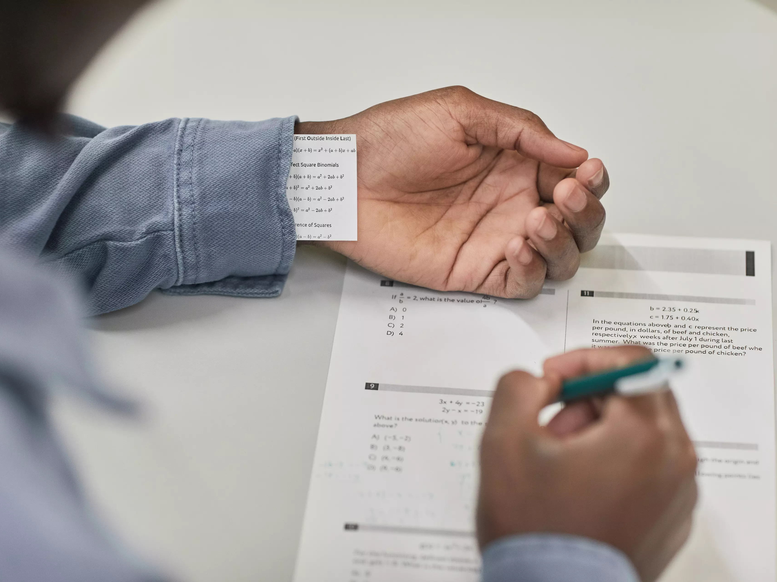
Width-wise, the teal pen @ [623, 380] comes in at 0.012 m.
Width-wise, the pen clip comes in at 0.009 m.
From where the picture was taken, the pen clip is about 0.519 m away.
Judging by eye, the teal pen @ [623, 380] is 0.526 m from the camera.
